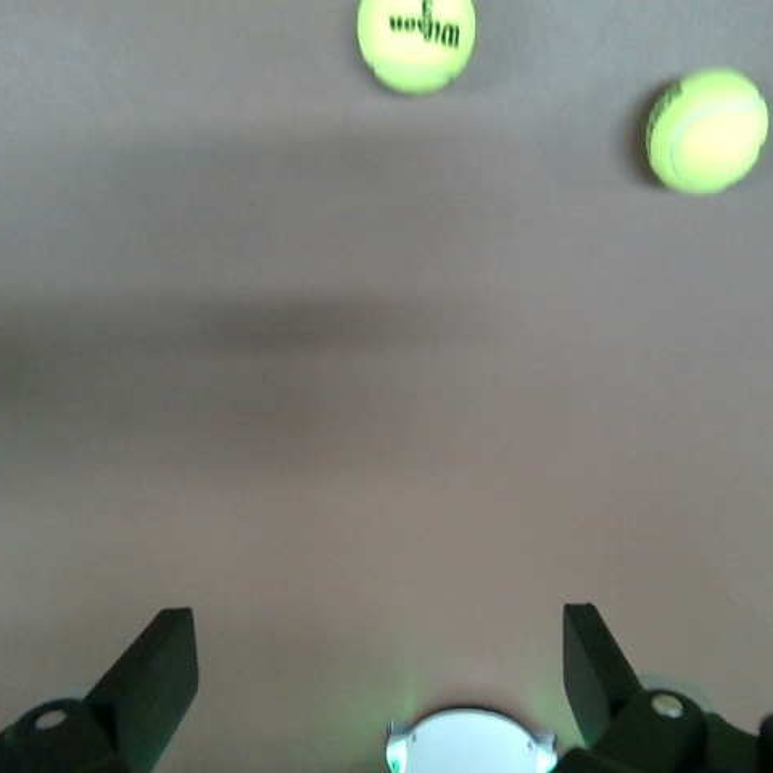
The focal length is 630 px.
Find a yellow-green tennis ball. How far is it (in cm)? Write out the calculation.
Location: (709, 121)
Opposite edges: (706, 70), (706, 194)
Size in the image = 194 − 70 = 124 px
Physical size ≈ 6.8 cm
Distance = focal length × physical size / size in the image = 630 × 6.8 / 124 = 34.5 cm
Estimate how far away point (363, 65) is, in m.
0.401
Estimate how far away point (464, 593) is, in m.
0.595
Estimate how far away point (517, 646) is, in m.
0.622
